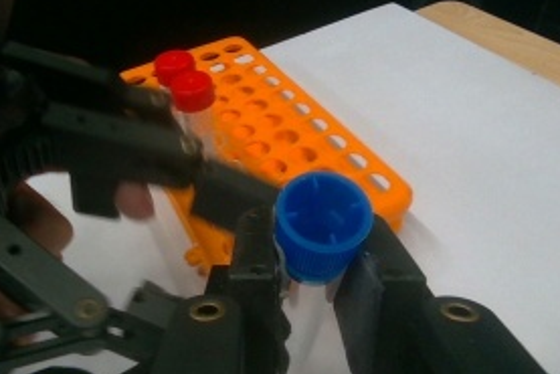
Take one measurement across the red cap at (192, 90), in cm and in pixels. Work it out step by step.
Actual size ≈ 2.0 cm
Edge pixels: (192, 71), (192, 112)
Apparent size = 112 - 71 = 41 px
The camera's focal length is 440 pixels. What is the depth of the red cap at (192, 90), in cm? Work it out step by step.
Depth = focal length × actual size / apparent size = 440 × 2.0 / 41 = 21.5 cm
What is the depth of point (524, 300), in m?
0.254
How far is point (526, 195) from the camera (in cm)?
30.6
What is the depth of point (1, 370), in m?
0.102
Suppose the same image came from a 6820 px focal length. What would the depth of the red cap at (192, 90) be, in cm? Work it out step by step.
Depth = focal length × actual size / apparent size = 6820 × 2.0 / 41 = 332.7 cm
